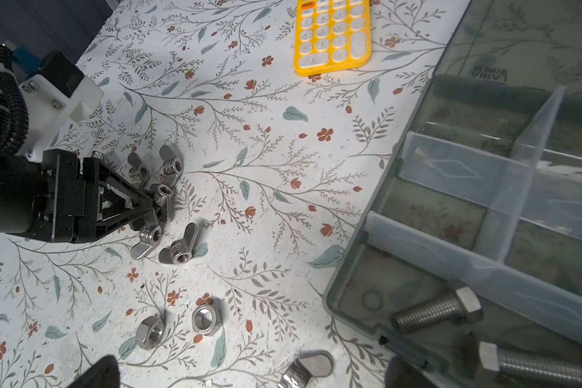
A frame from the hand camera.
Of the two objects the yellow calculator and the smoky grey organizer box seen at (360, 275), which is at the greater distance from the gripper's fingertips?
The yellow calculator
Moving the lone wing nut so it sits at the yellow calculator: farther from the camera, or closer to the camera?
Farther
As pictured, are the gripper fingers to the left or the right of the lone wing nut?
Left
